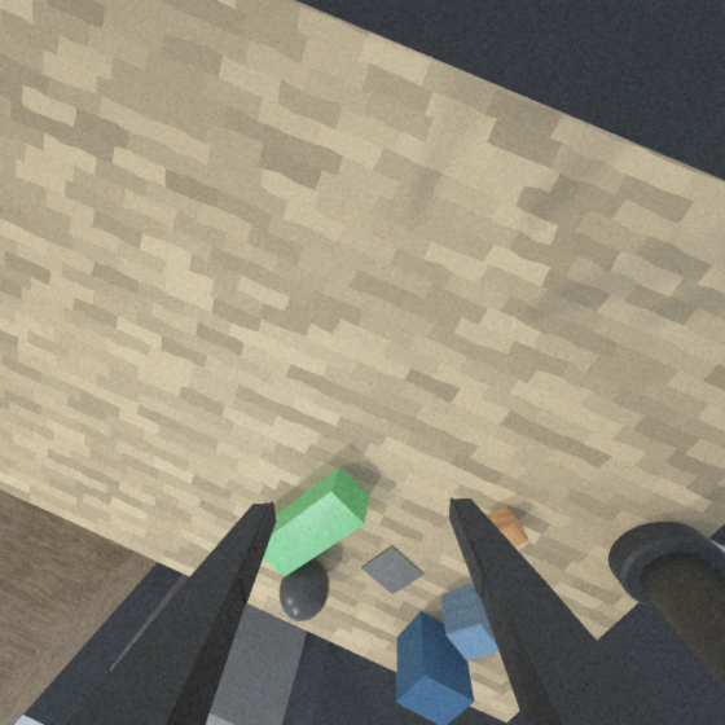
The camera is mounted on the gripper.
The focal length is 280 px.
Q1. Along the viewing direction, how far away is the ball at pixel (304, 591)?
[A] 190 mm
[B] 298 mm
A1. B

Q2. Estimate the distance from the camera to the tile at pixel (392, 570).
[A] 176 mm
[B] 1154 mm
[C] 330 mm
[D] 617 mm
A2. C

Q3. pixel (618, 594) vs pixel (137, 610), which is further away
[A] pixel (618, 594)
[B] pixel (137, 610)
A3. B

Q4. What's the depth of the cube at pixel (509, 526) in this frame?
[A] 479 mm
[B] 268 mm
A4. B

